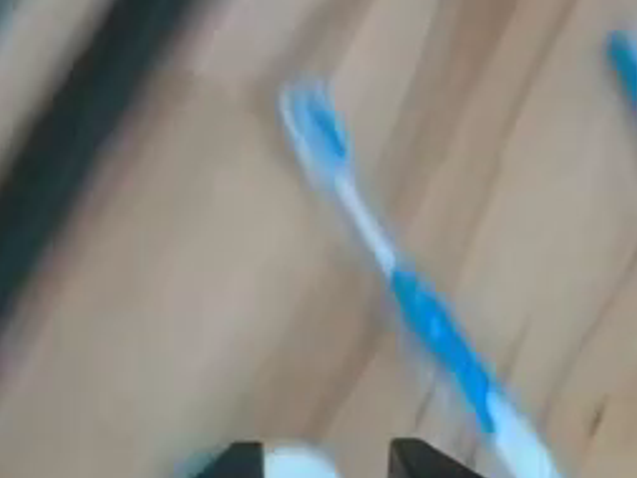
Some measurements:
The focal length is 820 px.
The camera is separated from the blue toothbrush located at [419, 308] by two hundred fifty-seven millimetres.
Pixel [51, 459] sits two hundred twenty-three millimetres from the camera.
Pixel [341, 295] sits two hundred fifty-seven millimetres from the camera.
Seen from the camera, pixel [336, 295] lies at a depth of two hundred fifty-six millimetres.
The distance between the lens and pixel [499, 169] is two hundred eighty-two millimetres.
